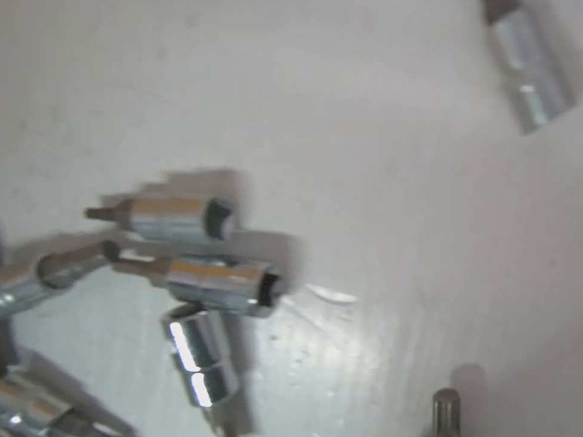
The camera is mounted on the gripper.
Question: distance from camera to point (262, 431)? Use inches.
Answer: 4.1 in

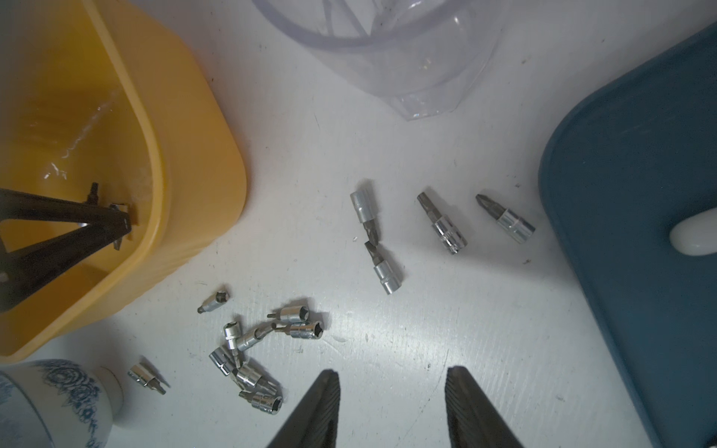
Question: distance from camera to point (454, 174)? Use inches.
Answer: 5.6 in

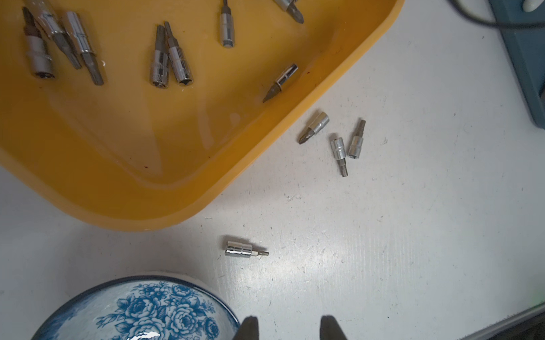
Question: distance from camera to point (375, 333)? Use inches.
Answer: 9.4 in

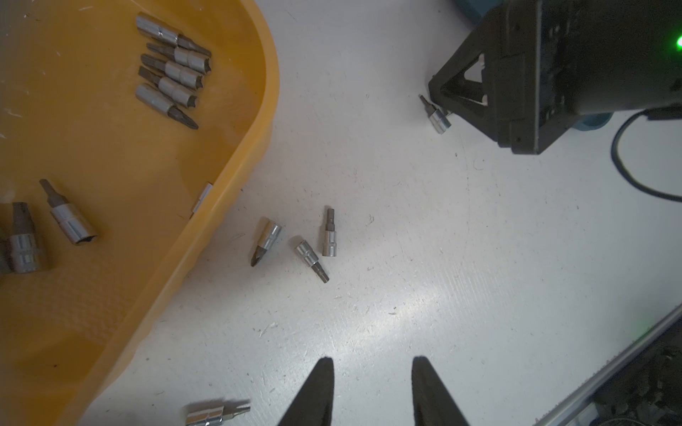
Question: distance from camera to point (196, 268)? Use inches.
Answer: 6.5 in

